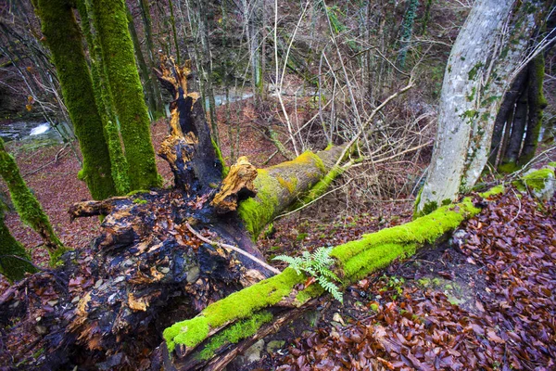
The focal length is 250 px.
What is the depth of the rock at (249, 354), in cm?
249.2
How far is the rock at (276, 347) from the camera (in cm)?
259.2
